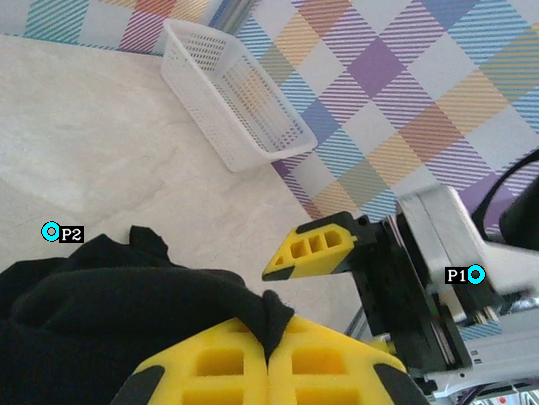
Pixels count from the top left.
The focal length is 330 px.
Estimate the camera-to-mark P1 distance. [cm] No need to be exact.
14cm
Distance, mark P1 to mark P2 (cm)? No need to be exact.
42cm
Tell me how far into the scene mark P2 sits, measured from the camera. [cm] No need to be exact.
39cm
